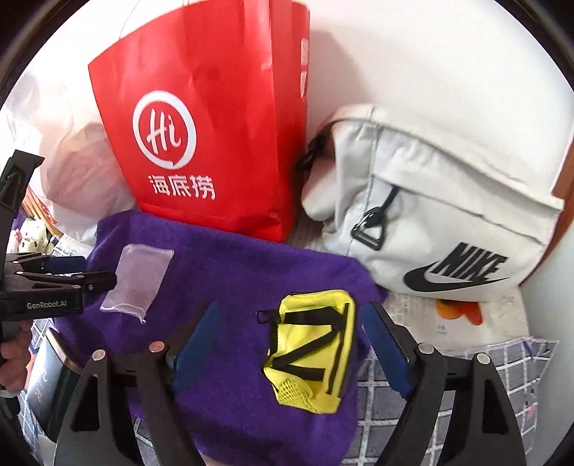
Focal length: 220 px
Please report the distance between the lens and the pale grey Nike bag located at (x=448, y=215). 15.3 cm
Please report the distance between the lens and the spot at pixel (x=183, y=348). 6.8 cm
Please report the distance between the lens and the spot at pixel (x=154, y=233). 25.5 cm
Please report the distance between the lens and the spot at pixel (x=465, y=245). 15.7 cm
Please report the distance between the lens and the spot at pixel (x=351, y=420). 12.1 cm
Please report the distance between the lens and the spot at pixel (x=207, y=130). 15.8 cm
